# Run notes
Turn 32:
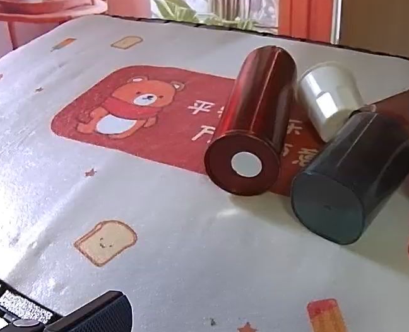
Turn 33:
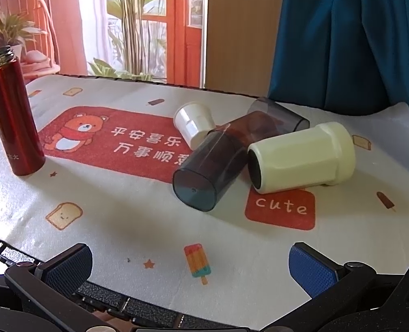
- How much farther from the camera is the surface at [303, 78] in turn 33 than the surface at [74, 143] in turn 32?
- 130 mm.
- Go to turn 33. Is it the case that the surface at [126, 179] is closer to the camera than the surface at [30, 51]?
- Yes.
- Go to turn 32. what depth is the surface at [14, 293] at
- Roughly 335 mm.
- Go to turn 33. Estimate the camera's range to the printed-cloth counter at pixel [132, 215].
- Roughly 373 mm.
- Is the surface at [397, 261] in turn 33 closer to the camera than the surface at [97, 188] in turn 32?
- Yes.
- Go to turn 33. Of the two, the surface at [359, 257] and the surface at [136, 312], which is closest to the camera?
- The surface at [136, 312].
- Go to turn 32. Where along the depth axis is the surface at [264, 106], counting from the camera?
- Roughly 409 mm.
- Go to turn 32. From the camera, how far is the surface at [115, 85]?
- Roughly 584 mm.
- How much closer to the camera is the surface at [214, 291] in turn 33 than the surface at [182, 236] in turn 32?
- 71 mm.
